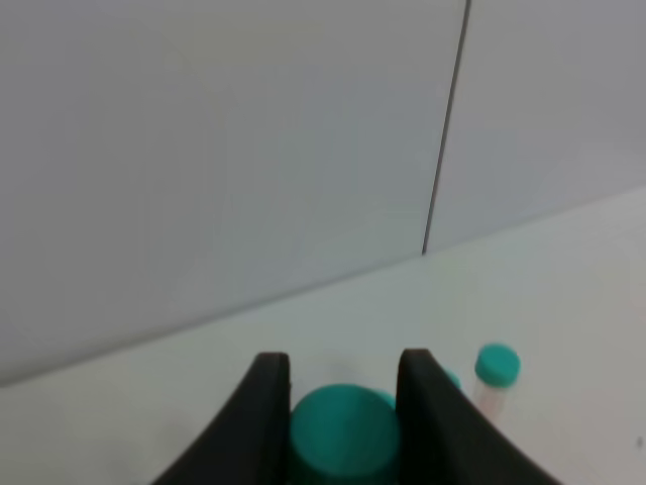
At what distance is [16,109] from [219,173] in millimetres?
123

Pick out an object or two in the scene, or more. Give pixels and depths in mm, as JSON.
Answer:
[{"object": "test tube", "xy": [343, 445], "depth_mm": 106}]

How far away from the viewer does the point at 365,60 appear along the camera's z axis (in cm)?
40.5

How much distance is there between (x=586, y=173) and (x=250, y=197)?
1.183 feet

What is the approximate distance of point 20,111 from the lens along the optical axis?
0.322 meters

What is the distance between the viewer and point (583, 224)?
0.608 metres

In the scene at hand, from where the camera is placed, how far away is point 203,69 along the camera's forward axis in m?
0.355

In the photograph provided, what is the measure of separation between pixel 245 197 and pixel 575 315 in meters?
0.283

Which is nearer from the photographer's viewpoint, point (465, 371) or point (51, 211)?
point (51, 211)

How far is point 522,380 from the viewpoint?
0.441m

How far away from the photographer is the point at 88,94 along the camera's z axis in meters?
0.333

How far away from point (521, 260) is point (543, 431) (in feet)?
0.619

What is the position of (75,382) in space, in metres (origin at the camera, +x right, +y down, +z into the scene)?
(-0.171, 0.092, 0.418)

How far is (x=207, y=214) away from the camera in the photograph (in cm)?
41.5

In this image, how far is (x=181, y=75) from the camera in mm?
351

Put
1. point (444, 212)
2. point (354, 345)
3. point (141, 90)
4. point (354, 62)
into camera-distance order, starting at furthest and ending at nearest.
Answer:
1. point (444, 212)
2. point (354, 345)
3. point (354, 62)
4. point (141, 90)

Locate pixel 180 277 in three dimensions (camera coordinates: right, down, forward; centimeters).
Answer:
(-10.6, 2.2, 43.6)

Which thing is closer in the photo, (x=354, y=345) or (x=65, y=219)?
(x=65, y=219)
